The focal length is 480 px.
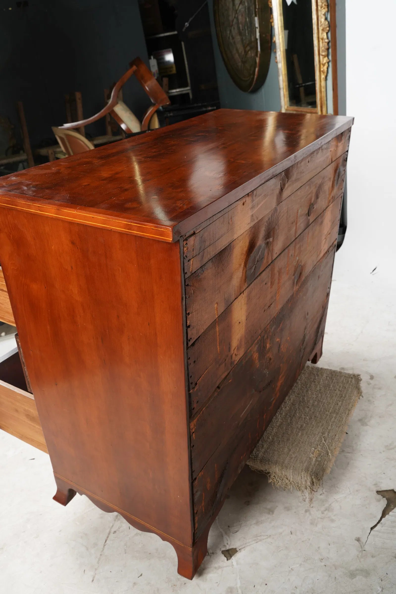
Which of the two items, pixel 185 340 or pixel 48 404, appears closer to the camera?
pixel 185 340

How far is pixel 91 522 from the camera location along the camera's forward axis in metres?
1.70

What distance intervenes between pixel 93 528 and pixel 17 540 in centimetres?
26

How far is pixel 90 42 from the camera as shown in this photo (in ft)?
15.5

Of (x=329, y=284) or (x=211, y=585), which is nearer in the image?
(x=211, y=585)

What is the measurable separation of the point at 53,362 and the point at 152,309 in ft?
1.64

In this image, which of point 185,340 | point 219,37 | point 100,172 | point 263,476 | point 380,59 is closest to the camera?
point 185,340

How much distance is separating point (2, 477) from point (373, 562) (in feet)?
4.62

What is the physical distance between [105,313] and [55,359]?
33 centimetres

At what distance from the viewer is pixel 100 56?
4.82m

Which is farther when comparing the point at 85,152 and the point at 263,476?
the point at 263,476

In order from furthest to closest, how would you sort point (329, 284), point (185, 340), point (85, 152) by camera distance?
point (329, 284)
point (85, 152)
point (185, 340)

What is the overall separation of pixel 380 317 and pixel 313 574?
5.39 feet

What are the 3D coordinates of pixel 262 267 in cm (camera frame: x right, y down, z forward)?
(19, -9, 138)

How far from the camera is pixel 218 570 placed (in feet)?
4.94

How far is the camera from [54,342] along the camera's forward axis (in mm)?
1344

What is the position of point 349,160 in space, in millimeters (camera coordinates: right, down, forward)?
(1004, -906, 3152)

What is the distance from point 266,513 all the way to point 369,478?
0.42 metres

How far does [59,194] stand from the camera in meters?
1.11

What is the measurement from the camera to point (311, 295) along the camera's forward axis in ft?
6.44

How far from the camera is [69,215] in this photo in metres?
1.03

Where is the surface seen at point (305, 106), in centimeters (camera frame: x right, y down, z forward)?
(79, -141, 351)

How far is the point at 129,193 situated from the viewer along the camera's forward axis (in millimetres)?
1098
